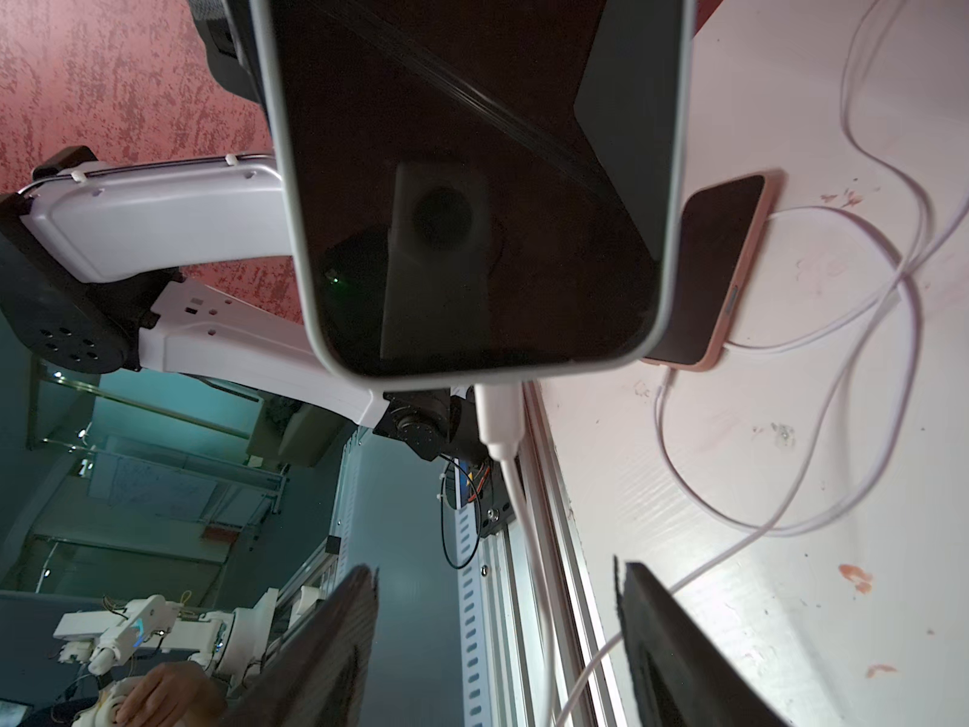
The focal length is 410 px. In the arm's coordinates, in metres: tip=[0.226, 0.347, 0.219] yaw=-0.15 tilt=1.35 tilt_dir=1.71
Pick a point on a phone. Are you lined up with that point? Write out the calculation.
Phone: at (727, 210)
Where the gripper would land if lowered straight down: (838, 675)
Error right in the picture ≈ 0.066 m (measured in the arm's xy plane; from this camera angle, the point appears left of the landing spot)
Error up in the picture ≈ 0.268 m
Picture right, in the arm's axes = (cos(yaw), sin(yaw)) = (cos(-0.15), sin(-0.15)) = (0.989, -0.149)
Picture up, in the arm's axes = (-sin(yaw), cos(yaw)) = (0.149, 0.989)
Move = error right · picture right + error up · picture up = 0.066 · (0.989, -0.149) + 0.268 · (0.149, 0.989) = (0.105, 0.255) m
New position = tip + move = (0.226, 0.347) + (0.105, 0.255) = (0.331, 0.602) m
Distance to move = √(0.105² + 0.255²) = 0.276 m
Lined up (within 0.02 m)? 0.276 ≥ 0.02, so no
